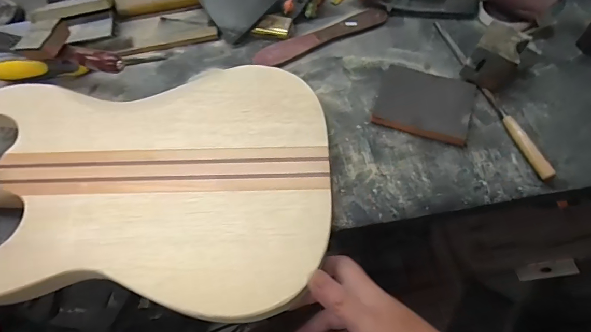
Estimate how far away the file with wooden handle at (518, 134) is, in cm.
44.7
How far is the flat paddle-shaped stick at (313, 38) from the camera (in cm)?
55.4
